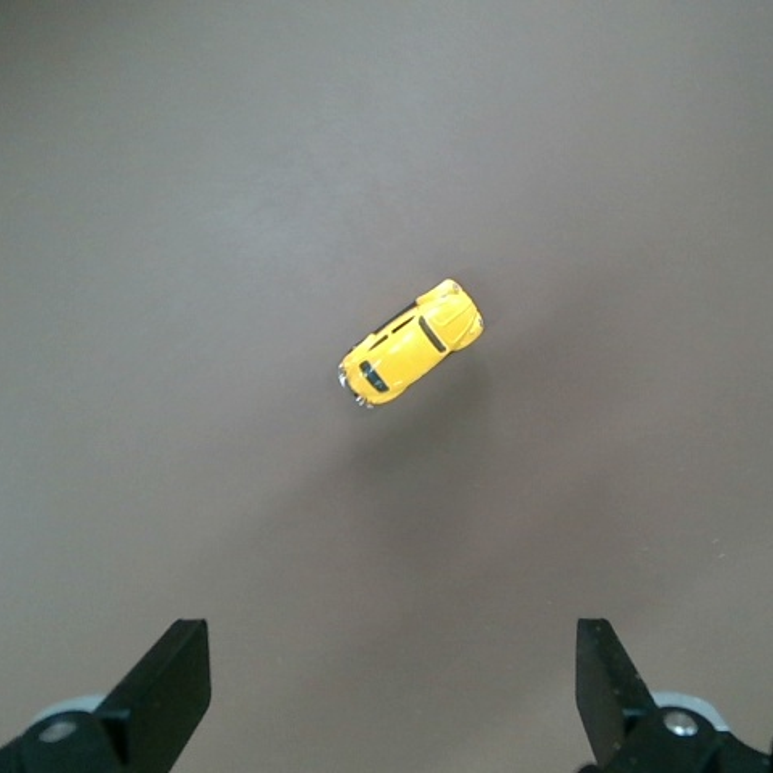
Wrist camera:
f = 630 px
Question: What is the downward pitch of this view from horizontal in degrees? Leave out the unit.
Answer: 79

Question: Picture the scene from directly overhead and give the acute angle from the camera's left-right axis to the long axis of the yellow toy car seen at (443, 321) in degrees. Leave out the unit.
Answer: 36

